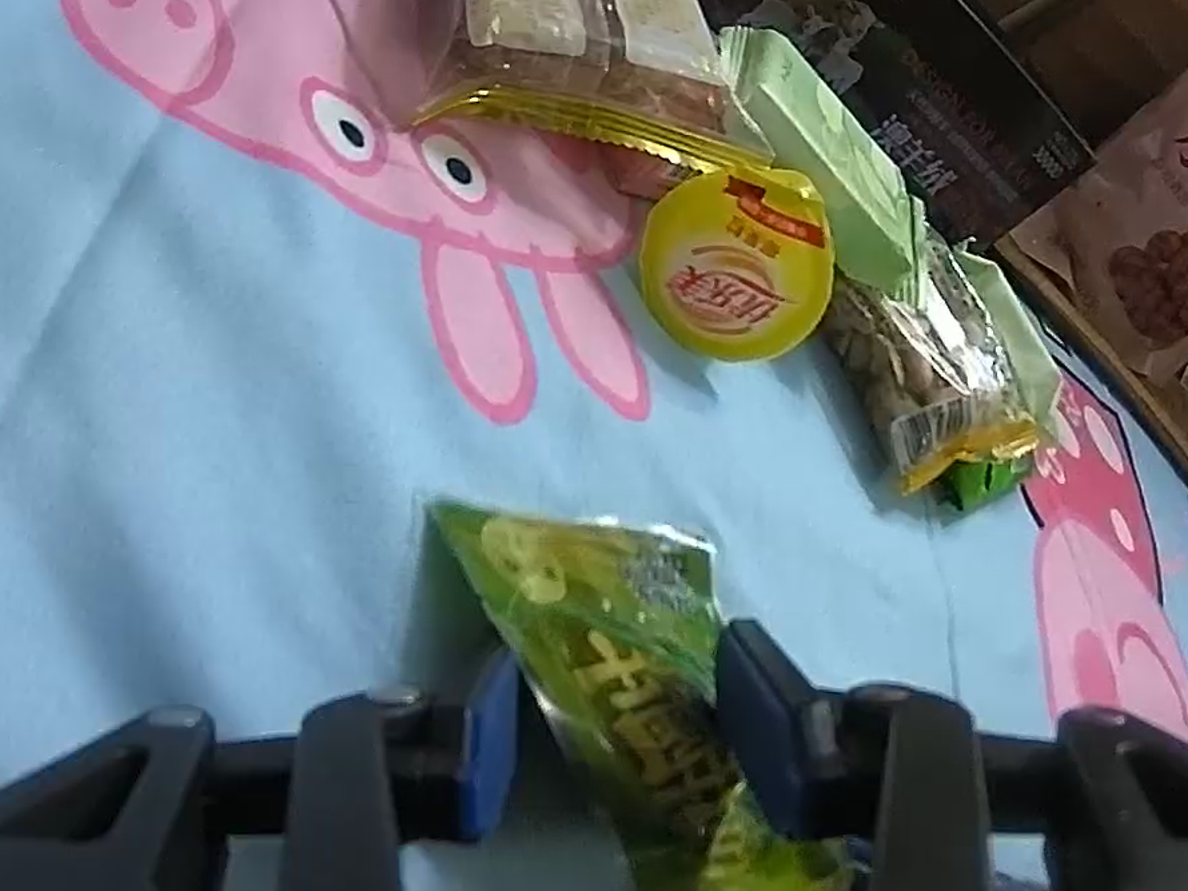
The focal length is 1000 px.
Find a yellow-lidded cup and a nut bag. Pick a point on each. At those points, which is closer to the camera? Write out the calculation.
Yellow-lidded cup: pixel (736, 283), depth: about 24.0 cm
Nut bag: pixel (933, 357), depth: about 28.3 cm
Compare the depths: 24.0 < 28.3
Closer: yellow-lidded cup
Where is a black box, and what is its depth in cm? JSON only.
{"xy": [893, 63], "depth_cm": 40.2}
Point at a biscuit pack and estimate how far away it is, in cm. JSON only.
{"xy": [573, 23], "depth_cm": 21.7}
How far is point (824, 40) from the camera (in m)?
0.393
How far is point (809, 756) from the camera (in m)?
0.099
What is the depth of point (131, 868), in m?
0.063
